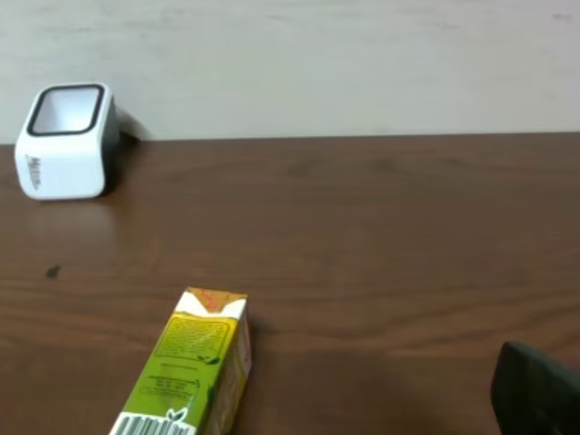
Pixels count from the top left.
Q1. What distance is the surface at column 349, row 37 from the camera at, in millimetres?
A1. 553 mm.

Q2. What distance is the surface at column 282, row 296 from the camera at, in millimetres?
A2. 364 mm.

Q3. What distance is the surface at column 571, row 20 from the camera at, in millimetres?
A3. 549 mm.

Q4. What distance is the surface at column 360, row 155 from the camera at, in millimetres?
A4. 571 mm.

